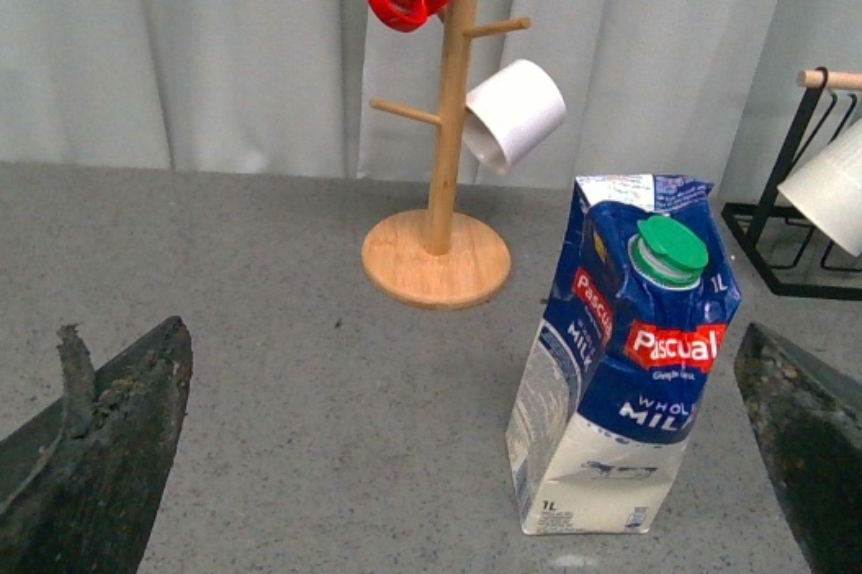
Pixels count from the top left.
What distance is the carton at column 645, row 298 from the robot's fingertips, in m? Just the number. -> 0.194
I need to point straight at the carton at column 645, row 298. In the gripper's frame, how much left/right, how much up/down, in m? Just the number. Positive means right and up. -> [0.093, -0.096]
